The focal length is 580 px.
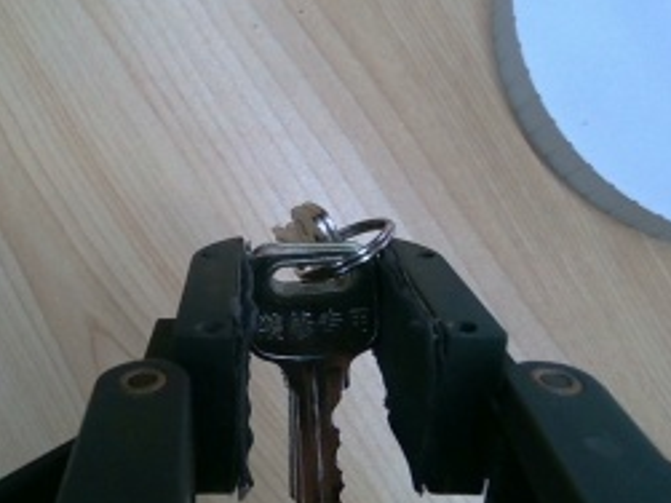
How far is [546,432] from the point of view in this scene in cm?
6.5

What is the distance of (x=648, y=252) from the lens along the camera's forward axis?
0.755 ft

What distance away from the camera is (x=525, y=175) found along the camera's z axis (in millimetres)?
225

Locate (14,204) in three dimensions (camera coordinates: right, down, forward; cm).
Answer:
(-11.0, -1.6, 18.8)

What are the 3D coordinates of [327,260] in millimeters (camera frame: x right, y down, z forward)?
(-2, 2, 100)

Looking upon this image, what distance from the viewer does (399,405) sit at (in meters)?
0.090

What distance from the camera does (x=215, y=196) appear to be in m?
0.202

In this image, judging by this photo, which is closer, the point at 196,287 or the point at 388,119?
the point at 196,287

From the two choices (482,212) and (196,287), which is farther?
(482,212)

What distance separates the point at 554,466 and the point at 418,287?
3.3cm

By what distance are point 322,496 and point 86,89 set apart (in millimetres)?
164

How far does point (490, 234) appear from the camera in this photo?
219 mm

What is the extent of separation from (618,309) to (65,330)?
7.74 inches

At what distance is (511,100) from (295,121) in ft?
0.271

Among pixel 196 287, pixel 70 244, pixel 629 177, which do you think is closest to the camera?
pixel 196 287

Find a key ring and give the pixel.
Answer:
(378, 228)

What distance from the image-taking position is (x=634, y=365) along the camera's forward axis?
0.223 m

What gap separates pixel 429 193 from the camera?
0.712ft
